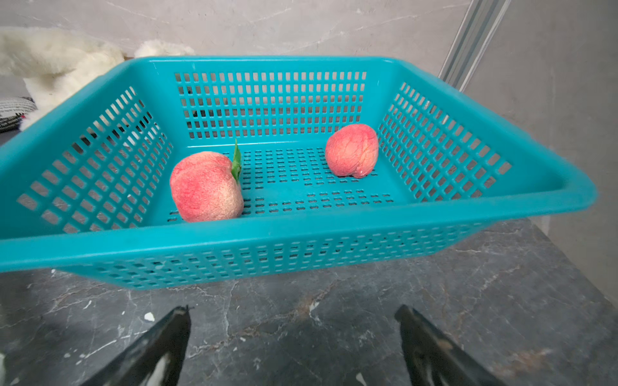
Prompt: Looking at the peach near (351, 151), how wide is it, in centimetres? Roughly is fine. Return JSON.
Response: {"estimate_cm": 6}

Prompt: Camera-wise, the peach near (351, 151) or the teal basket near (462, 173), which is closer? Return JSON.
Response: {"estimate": "teal basket"}

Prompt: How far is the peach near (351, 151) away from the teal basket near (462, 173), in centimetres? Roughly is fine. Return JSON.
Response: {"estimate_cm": 10}

